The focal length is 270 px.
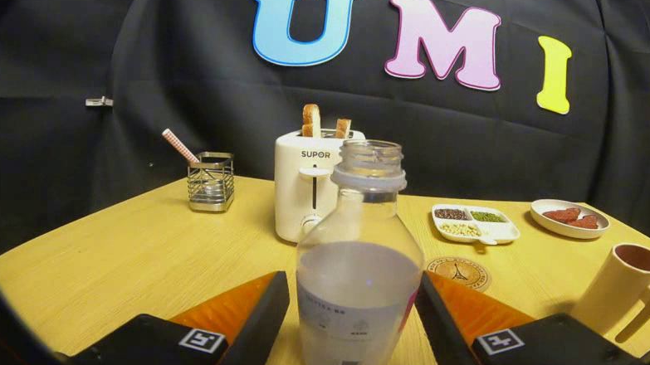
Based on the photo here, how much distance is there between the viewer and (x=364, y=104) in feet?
2.18

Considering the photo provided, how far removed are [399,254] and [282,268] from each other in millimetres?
227

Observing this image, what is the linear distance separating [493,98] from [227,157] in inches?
27.86

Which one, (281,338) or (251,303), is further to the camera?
(281,338)

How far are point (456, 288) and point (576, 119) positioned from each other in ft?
3.23

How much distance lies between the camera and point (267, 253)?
0.34 m

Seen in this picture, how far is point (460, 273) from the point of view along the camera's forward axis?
28.5 centimetres

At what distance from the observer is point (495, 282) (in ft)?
0.85

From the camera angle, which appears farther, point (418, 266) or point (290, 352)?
point (290, 352)

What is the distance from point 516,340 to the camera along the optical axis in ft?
0.19

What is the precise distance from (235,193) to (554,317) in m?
0.59

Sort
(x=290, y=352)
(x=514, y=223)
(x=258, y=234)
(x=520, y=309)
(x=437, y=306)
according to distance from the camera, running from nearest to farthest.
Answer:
(x=437, y=306) < (x=290, y=352) < (x=520, y=309) < (x=258, y=234) < (x=514, y=223)

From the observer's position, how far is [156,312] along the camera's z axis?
18.9cm

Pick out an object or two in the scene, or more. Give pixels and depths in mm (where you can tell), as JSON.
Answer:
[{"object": "upright bottle", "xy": [357, 270], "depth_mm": 103}, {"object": "table", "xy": [111, 261]}]

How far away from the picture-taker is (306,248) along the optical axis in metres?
0.12

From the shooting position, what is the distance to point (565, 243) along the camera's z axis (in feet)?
1.08

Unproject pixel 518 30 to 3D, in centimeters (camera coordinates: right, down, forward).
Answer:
(59.2, -54.6, 55.8)

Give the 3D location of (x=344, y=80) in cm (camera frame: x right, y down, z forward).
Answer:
(4.6, -29.8, 65.1)
